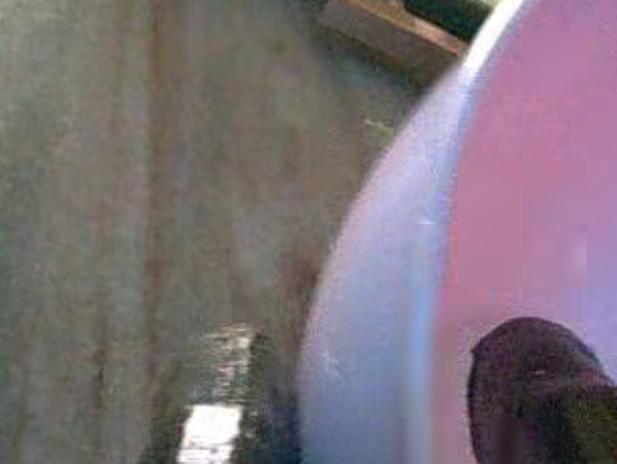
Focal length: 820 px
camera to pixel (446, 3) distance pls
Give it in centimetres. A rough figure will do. Seen from the camera, pixel (446, 3) lies at a depth of 27 cm.
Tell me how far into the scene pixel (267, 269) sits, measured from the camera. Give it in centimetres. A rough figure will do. In camera coordinates, pixel (267, 269) has a depth of 15 cm.
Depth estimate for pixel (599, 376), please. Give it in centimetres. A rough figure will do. Along the camera's viewing axis, pixel (599, 376) is 8 cm out.
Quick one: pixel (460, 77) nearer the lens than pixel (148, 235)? Yes
